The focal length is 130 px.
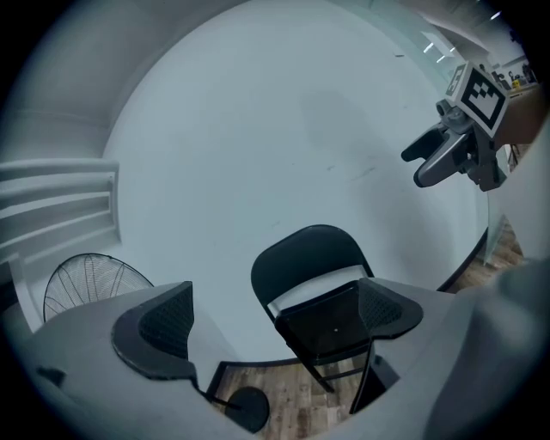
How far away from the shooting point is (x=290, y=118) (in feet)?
1.293

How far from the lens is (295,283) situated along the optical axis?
46.6 cm

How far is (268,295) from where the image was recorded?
0.489 m

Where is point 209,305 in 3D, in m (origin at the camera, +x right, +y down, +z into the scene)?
(-0.408, 0.510, 0.646)

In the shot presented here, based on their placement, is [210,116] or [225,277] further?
[225,277]

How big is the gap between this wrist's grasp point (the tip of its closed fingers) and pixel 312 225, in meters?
0.369

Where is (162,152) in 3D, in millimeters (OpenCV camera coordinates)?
(-584, -347, 491)

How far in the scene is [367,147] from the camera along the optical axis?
1.231ft

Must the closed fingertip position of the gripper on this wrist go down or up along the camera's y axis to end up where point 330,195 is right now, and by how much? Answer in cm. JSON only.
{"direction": "up", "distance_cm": 14.1}

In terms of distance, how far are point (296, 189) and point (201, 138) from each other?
45.6cm

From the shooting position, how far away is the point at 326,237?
42.7 centimetres

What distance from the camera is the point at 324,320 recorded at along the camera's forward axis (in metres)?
0.424

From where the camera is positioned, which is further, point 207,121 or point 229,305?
point 229,305

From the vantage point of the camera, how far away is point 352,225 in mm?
440

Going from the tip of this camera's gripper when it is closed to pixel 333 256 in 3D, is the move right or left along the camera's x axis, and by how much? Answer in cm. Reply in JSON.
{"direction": "right", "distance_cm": 18.8}

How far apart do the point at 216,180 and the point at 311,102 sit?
18.53 inches

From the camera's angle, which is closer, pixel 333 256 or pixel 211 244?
pixel 333 256

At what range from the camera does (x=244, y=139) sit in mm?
432

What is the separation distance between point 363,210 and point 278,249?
0.342 meters

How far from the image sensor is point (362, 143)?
375 millimetres

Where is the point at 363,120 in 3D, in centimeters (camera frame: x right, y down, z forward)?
(31.2, -36.5, 35.5)

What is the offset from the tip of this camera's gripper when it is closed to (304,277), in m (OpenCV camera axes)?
(0.093, 0.158, 0.347)

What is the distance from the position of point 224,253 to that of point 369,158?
69.1cm

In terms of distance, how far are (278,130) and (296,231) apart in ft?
1.230

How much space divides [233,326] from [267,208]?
0.779 meters
